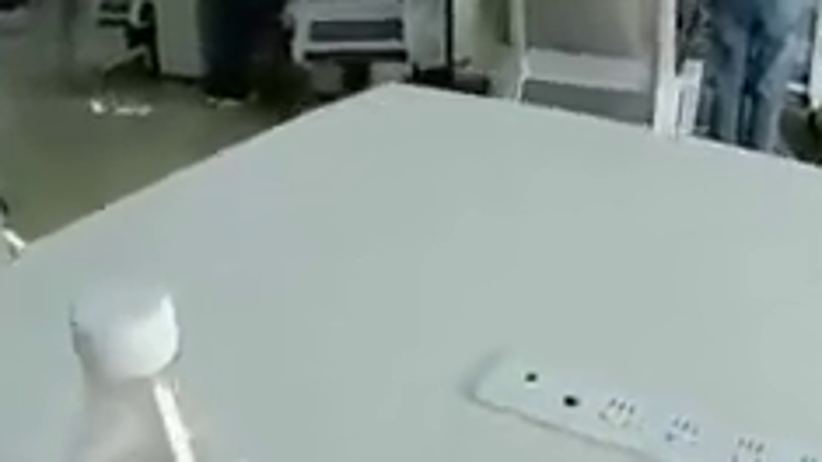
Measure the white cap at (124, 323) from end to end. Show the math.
Physical size ≈ 2.6 cm
Edges: (124, 292), (124, 379)
Size in pixels = 379 - 292 = 87 px
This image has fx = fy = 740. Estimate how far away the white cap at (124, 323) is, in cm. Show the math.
Distance = focal length · physical size / size in pixels = 740 · 2.6 / 87 = 22.1 cm
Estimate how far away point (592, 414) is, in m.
0.424
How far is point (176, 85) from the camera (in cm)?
418.8
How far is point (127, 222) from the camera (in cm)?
68.5
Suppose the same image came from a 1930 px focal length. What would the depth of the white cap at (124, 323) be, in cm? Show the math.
Distance = focal length · physical size / size in pixels = 1930 · 2.6 / 87 = 57.7 cm
